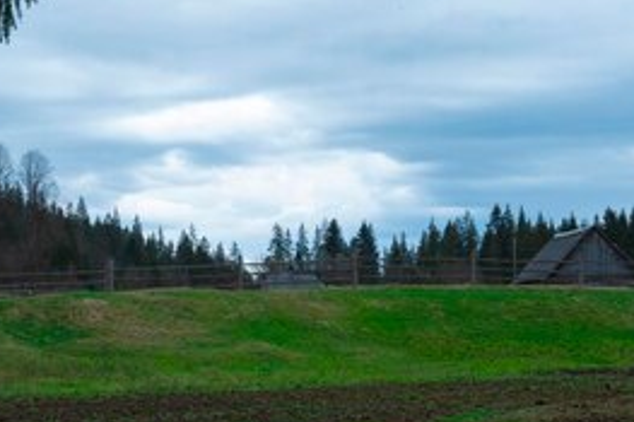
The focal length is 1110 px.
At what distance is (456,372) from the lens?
28822 mm

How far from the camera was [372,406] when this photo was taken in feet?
65.1

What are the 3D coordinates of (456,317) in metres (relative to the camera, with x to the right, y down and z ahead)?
(4.74, 3.63, 38.02)

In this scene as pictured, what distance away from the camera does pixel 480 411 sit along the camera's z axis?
18543 millimetres

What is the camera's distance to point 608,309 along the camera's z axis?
40482 mm

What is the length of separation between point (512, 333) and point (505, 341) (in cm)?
108

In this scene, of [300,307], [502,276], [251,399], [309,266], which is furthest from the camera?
[502,276]

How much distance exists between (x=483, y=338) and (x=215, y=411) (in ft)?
59.0

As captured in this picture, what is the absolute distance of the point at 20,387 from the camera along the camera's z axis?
78.2 ft

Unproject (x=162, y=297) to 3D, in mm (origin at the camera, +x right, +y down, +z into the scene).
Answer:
(-5143, 2897, 36577)

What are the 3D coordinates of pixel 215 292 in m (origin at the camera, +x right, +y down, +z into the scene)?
(-3.56, 2.89, 38.67)

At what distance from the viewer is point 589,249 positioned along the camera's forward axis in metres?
71.4

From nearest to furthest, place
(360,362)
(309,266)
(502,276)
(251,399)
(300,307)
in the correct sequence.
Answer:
1. (251,399)
2. (360,362)
3. (300,307)
4. (309,266)
5. (502,276)

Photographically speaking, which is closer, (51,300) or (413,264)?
(51,300)

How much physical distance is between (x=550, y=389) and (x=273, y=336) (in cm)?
1281

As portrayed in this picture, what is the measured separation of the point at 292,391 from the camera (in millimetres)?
23094

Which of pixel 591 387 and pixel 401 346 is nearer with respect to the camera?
pixel 591 387

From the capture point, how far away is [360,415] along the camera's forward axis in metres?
18.2

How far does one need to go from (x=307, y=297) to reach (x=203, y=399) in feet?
59.2

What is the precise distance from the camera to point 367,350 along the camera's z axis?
3300 centimetres

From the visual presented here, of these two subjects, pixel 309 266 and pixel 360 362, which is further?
pixel 309 266

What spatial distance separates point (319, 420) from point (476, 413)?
2641 mm

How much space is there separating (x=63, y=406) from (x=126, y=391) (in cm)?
318
